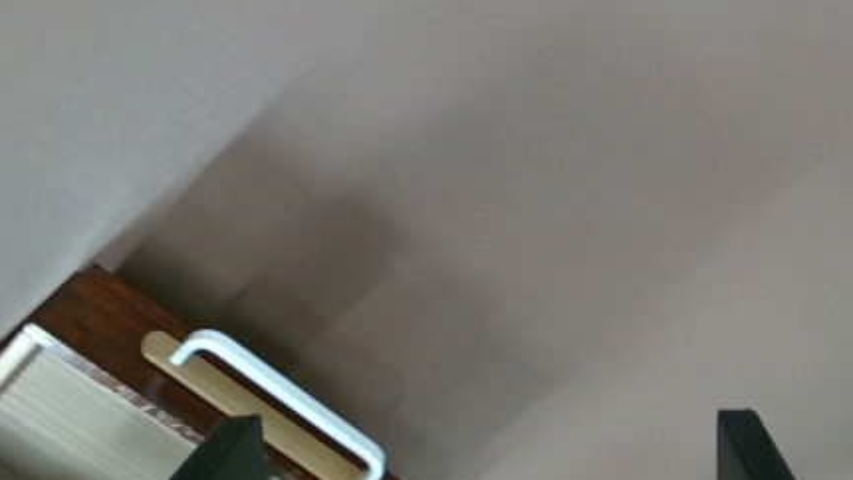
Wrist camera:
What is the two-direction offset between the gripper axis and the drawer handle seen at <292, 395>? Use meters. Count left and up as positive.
[+0.155, -0.150]
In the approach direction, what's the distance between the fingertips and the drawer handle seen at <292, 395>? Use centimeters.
33.9
